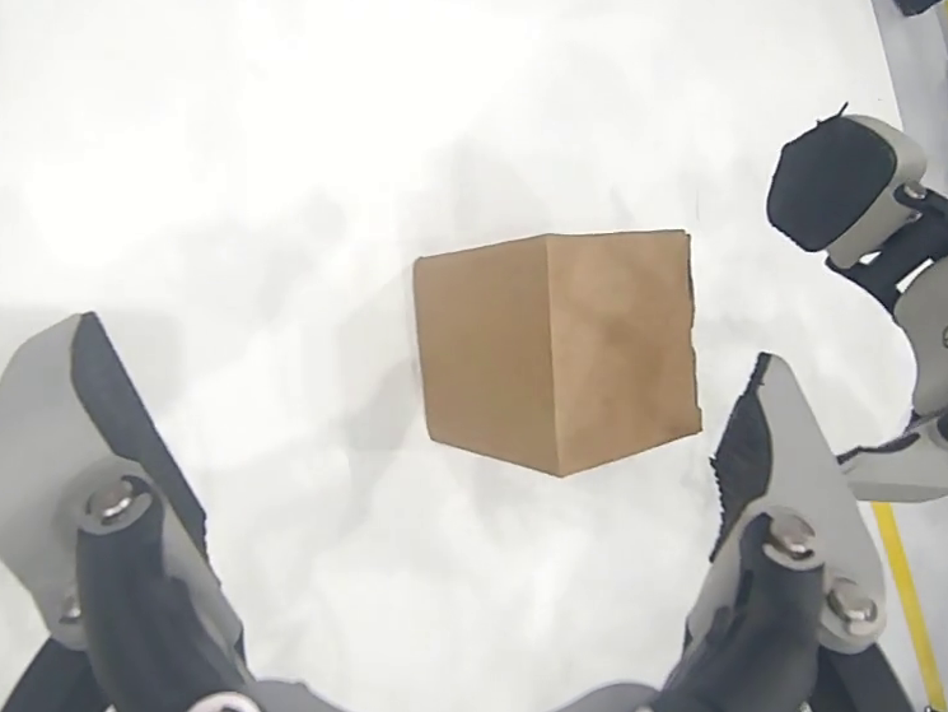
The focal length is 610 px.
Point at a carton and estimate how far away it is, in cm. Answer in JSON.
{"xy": [557, 354], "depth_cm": 20.0}
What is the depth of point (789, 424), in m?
0.10
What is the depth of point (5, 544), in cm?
8.1
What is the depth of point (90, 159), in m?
0.19
